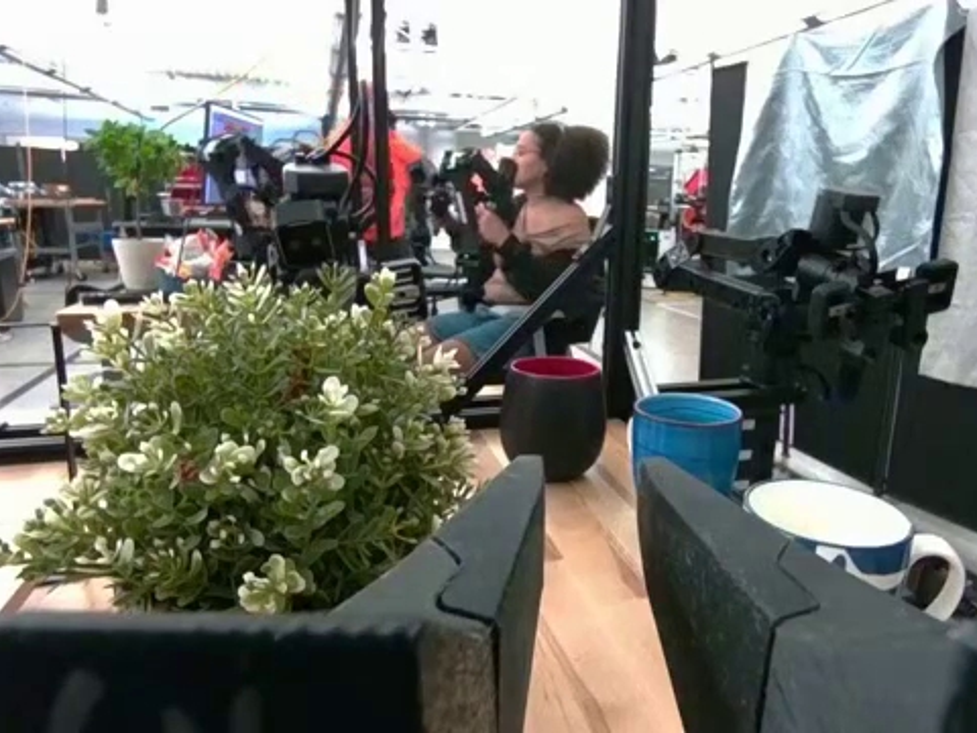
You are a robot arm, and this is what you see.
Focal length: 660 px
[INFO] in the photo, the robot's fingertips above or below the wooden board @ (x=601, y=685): above
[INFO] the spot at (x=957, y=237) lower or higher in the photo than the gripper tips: higher
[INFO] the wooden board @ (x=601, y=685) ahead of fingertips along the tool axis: 0.189 m
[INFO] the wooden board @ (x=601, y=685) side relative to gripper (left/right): right
